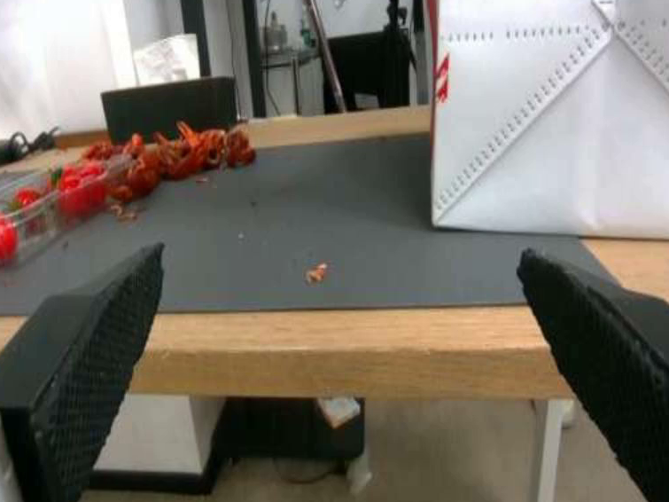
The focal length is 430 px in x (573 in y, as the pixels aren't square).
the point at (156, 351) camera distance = 0.214 m
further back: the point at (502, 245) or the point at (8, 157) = The point at (8, 157)
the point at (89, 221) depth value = 0.398 m
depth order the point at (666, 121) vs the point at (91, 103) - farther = The point at (91, 103)
